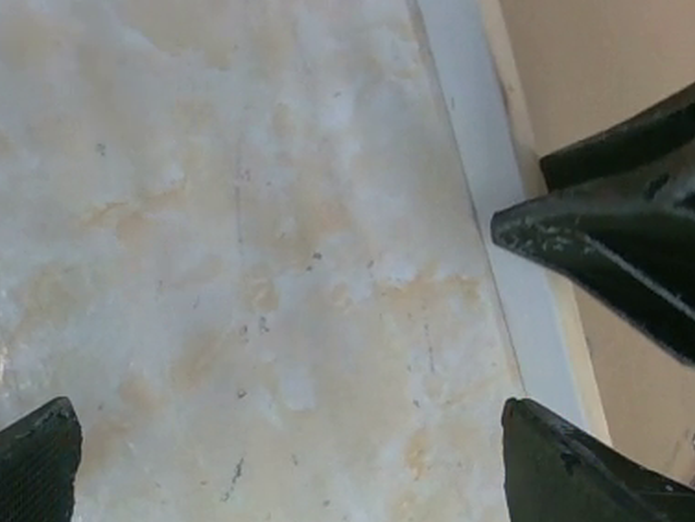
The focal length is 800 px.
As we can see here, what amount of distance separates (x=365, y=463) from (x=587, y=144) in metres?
0.123

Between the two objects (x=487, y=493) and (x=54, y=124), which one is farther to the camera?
(x=487, y=493)

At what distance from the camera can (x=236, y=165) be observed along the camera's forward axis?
209mm

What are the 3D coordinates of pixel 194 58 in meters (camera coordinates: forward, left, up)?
(0.203, 0.039, 0.051)

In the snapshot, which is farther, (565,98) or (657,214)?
(565,98)

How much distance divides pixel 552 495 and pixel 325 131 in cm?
14.0

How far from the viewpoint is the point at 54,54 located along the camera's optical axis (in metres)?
0.174

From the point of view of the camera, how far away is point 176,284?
19.1cm

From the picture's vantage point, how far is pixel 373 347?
0.240 meters

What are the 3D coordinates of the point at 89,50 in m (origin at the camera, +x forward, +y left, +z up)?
(0.181, 0.059, 0.048)

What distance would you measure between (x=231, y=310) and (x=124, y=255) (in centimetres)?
3.3

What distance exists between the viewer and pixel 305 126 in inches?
9.00

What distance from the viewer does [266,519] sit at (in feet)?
0.668

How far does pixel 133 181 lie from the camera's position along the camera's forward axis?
0.609 feet

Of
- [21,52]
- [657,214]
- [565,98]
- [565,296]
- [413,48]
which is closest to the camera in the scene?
[21,52]

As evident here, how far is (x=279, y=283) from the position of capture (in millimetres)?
215

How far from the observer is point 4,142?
164mm

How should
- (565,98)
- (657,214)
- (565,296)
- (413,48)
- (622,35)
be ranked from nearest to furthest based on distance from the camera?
(657,214), (413,48), (565,296), (565,98), (622,35)

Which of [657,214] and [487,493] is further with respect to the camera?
[487,493]

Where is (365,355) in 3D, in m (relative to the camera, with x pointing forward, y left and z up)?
(0.237, -0.005, -0.028)

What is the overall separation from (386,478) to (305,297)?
0.062m

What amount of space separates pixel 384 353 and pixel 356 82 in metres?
0.083

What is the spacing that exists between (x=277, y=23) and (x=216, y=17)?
0.022 m
